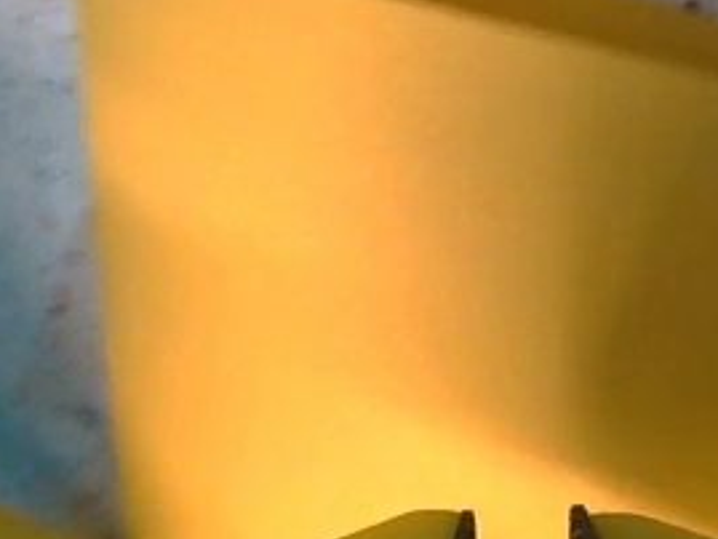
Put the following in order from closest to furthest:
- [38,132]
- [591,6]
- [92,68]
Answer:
[591,6]
[92,68]
[38,132]

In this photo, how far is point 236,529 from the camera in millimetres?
138

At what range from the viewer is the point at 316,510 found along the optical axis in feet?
0.419

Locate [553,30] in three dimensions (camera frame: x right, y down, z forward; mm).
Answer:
(16, -20, 86)

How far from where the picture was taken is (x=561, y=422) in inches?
3.97

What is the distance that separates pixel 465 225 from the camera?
9.8cm

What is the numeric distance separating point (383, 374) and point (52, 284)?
0.211 feet

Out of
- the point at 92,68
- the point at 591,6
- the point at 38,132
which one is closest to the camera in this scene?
the point at 591,6

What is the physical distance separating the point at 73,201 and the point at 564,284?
0.078 m

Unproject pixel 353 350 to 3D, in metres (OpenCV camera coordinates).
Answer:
(0.000, 0.008, 0.113)

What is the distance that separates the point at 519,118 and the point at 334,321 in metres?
0.034

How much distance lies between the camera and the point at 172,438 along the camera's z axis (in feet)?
0.455

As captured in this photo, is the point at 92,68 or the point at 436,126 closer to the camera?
the point at 436,126

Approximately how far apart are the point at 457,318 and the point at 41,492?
0.100 meters

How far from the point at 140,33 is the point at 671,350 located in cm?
6.3

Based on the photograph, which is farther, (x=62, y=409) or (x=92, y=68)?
(x=62, y=409)

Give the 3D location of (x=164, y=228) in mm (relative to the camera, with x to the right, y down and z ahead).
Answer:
(-22, -5, 122)

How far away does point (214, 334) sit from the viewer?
0.125 metres

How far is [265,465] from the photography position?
0.424ft

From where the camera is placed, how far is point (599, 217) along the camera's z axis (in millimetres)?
89

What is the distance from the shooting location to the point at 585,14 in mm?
86

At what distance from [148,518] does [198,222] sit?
0.053 metres

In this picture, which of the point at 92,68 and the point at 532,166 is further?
the point at 92,68
